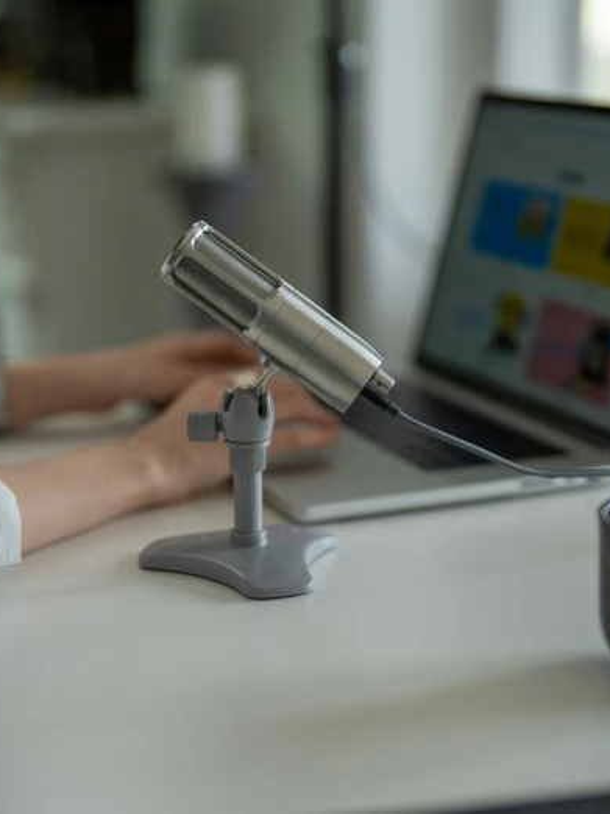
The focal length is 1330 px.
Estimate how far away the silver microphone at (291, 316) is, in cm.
77.3
